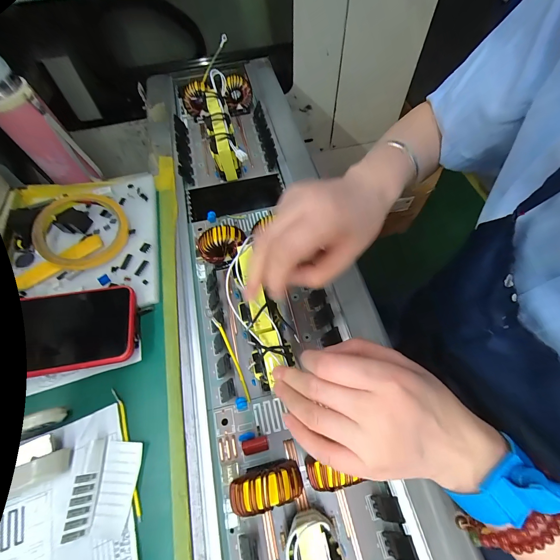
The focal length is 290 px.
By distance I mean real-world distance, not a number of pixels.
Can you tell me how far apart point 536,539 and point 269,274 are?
21.1 cm

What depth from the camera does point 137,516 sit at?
22.0 cm

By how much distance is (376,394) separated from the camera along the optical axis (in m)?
0.168

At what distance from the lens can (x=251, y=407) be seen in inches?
10.45

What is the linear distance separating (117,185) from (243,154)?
0.558ft

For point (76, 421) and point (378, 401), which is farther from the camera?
point (76, 421)

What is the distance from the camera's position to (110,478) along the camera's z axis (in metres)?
0.233

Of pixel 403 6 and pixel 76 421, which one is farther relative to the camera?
pixel 403 6

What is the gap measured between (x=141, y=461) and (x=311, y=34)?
67.0 centimetres

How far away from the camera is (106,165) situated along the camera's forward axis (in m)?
0.616

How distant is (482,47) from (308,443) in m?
0.369

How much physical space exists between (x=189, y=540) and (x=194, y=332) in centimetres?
16.2

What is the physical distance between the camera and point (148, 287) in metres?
0.304

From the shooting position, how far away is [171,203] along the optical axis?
1.227 feet

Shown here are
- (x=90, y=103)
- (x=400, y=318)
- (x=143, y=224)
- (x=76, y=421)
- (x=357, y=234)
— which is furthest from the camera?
(x=90, y=103)

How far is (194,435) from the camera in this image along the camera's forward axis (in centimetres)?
24.8

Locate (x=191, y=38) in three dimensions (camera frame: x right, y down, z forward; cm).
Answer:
(-24.8, -67.9, 81.4)

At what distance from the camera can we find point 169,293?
1.003 feet

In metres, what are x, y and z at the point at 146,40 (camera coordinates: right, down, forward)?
(-0.336, -0.601, 0.728)

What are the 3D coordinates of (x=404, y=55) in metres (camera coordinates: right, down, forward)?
(0.264, -0.476, 0.615)

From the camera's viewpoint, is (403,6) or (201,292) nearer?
(201,292)

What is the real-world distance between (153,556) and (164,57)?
1.029 meters

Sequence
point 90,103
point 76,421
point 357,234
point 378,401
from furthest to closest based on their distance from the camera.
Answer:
point 90,103
point 76,421
point 357,234
point 378,401
